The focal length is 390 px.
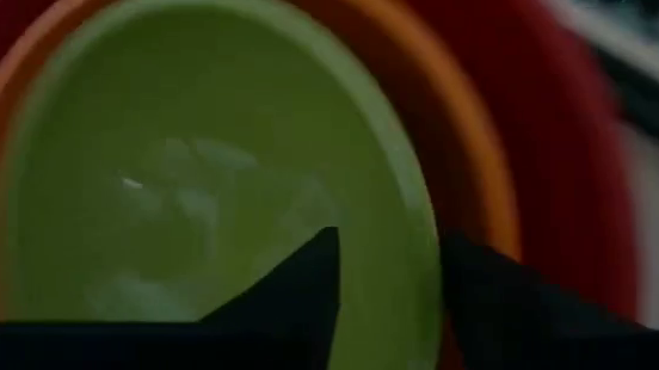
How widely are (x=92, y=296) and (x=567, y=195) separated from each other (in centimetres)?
18.0

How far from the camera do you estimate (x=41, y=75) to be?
0.16 m

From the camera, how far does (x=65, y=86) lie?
161mm

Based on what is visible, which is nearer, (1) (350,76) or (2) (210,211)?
(1) (350,76)

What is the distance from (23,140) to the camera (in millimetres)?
169

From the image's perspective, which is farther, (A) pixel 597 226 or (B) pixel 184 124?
(B) pixel 184 124

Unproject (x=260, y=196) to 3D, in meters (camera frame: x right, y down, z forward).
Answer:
(-0.026, 0.004, 0.153)

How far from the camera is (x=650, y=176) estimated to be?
18.1 cm

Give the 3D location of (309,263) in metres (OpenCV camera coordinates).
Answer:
(-0.004, 0.016, 0.081)

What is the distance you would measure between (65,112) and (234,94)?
7.6cm

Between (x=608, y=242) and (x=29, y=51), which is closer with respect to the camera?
(x=608, y=242)

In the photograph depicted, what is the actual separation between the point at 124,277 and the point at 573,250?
16.6cm

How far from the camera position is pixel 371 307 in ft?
0.39

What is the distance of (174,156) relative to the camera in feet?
0.53

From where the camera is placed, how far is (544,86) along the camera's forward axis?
3.84 inches

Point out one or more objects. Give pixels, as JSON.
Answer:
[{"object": "orange bowl", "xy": [463, 149]}]

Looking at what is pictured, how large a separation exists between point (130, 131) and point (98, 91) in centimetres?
1.9

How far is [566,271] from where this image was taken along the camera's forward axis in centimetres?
9.8
